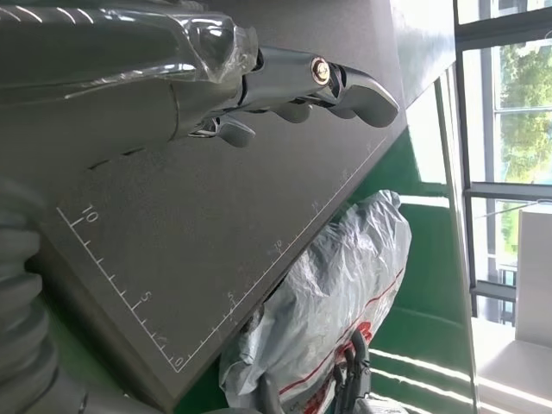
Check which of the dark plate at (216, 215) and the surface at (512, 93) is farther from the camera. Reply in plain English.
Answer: Of the dark plate at (216, 215) and the surface at (512, 93), the one with the larger depth is the surface at (512, 93).
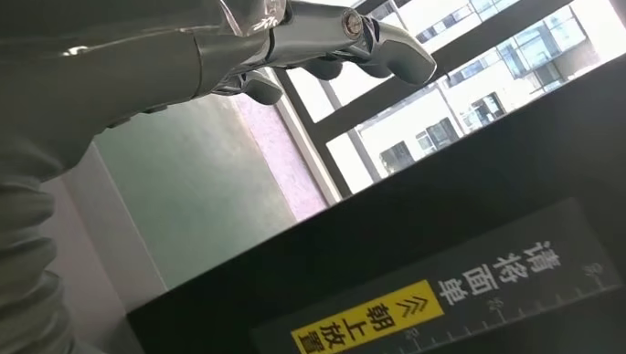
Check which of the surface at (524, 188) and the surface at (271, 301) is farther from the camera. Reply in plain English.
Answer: Of the surface at (524, 188) and the surface at (271, 301), the one with the larger depth is the surface at (271, 301).
